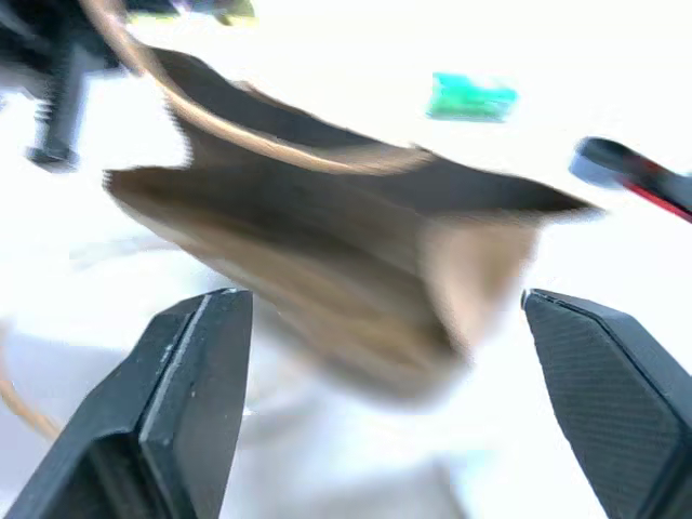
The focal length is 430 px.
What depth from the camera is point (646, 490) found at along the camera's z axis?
0.063 meters

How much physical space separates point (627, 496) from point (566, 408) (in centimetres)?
2.0

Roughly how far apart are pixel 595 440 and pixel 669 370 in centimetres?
1.9

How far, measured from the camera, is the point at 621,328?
72 mm

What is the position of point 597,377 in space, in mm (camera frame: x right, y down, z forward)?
(45, 21, 73)

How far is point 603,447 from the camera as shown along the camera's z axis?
0.235 ft

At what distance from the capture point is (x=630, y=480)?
0.065 metres

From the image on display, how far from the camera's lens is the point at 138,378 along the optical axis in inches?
2.41

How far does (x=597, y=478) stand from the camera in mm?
74

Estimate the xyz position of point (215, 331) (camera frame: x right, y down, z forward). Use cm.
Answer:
(-2.1, 1.2, 7.2)

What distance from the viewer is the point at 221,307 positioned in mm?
79

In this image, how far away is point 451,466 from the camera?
152 millimetres

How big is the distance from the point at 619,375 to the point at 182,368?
2.70 inches

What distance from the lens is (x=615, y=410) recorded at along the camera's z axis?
68 mm

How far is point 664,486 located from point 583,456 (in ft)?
0.059

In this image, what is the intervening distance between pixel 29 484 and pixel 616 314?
0.094 meters

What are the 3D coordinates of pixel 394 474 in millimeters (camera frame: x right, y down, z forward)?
(19, 77, 152)
